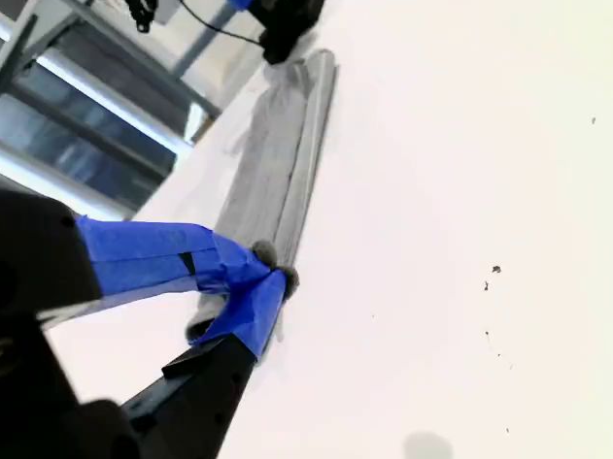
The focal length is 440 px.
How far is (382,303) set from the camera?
0.24 m

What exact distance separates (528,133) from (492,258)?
0.233 ft

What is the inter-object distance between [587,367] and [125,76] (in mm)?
2838

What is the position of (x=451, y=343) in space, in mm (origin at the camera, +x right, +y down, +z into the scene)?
(64, 51, 195)

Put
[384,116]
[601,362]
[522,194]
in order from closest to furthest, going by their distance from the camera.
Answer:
[601,362] → [522,194] → [384,116]

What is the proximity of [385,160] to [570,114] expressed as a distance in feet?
0.39

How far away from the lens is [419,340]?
209 mm

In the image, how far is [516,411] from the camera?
161 millimetres

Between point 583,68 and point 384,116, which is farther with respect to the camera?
point 384,116

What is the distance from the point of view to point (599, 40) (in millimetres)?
216

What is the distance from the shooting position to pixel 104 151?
2.46 m

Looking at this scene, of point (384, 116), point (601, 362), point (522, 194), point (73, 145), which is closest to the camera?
point (601, 362)

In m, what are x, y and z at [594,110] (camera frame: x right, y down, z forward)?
(0.132, -0.055, 0.201)

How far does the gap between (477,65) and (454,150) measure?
64 mm

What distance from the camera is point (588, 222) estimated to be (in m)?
0.18

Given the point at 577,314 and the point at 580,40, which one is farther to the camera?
the point at 580,40

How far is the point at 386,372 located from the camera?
0.21 metres

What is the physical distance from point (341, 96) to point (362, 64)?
0.04 m

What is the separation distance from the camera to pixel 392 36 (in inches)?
14.90

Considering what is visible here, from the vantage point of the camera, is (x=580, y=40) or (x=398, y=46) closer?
(x=580, y=40)

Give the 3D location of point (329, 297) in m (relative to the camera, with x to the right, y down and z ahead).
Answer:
(0.014, 0.042, 0.272)

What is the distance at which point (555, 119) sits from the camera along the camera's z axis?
8.46 inches

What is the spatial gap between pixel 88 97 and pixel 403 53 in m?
2.54
